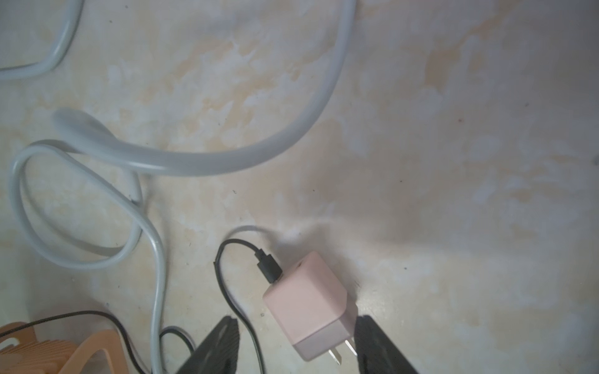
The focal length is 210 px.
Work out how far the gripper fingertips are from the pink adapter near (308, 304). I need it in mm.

20

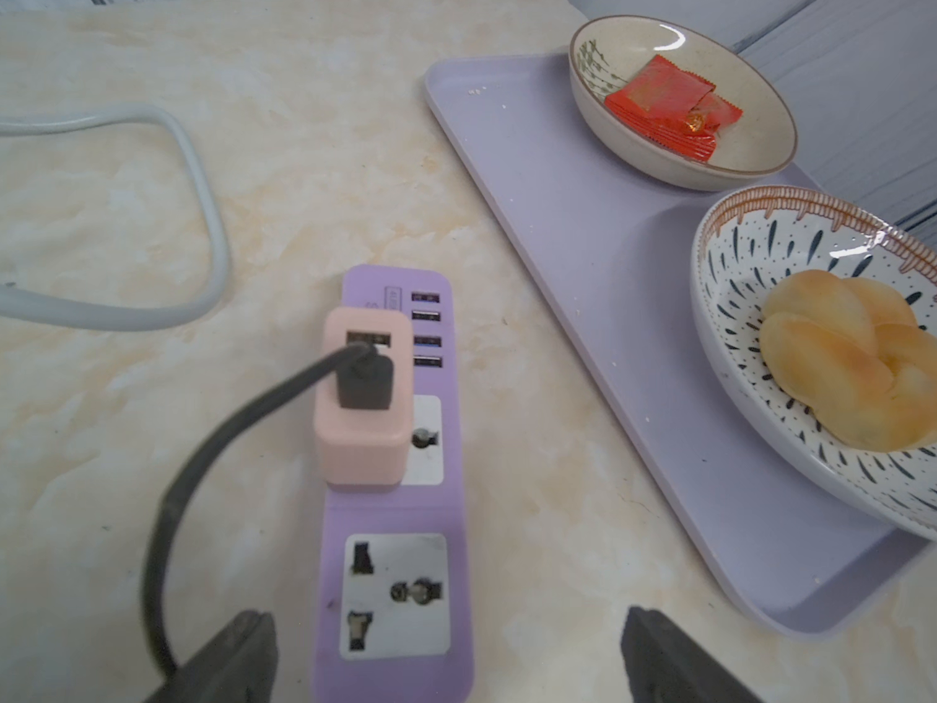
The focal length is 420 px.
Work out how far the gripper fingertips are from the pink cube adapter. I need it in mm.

43

